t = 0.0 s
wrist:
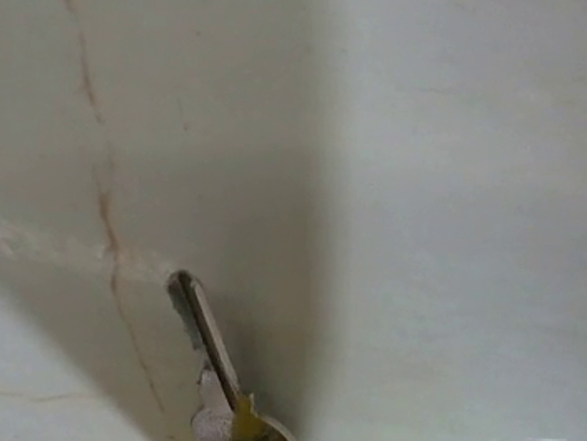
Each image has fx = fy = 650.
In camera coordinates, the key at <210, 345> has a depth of 0.083 metres.
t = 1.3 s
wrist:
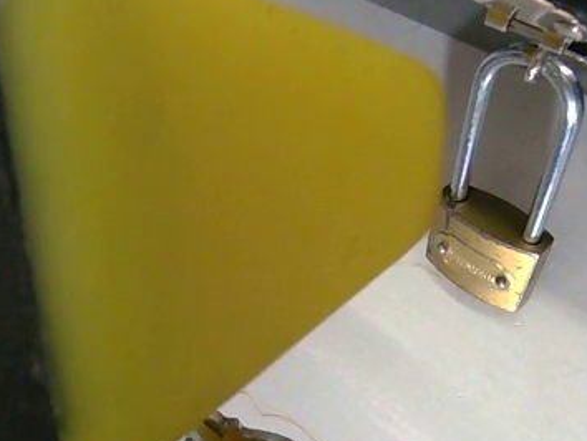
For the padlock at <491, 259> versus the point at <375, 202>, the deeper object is the padlock at <491, 259>.
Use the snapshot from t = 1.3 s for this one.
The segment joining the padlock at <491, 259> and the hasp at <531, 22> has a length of 0.069 metres.
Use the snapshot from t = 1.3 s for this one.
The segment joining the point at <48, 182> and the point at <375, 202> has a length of 0.026 metres.
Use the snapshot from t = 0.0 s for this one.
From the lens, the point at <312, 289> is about 0.080 metres away.
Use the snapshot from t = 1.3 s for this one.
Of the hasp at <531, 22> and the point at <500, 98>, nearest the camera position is the hasp at <531, 22>.
